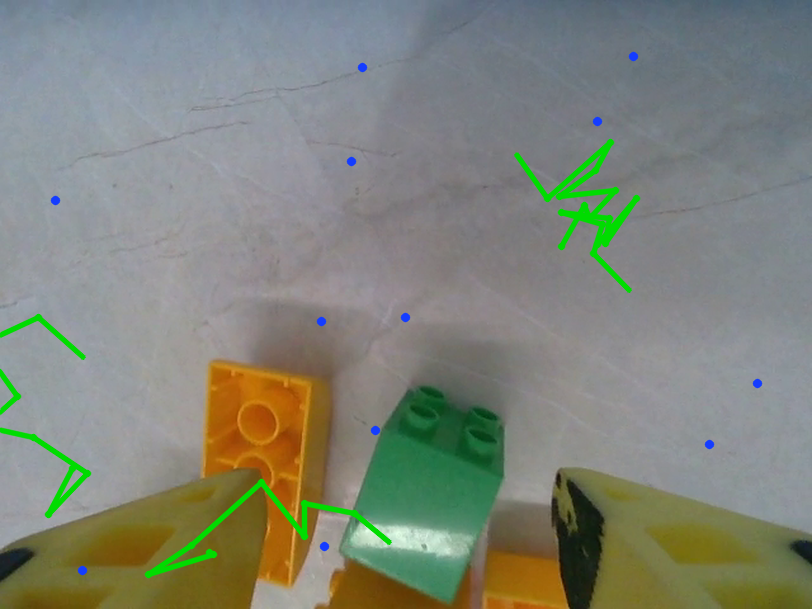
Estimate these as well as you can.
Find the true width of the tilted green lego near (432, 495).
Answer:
3.2cm
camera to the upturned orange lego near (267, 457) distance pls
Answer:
14.1cm
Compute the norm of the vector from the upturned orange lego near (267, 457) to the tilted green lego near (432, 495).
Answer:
5.0cm
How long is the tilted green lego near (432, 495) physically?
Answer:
4.9cm
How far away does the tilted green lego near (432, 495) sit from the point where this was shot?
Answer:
12.2cm
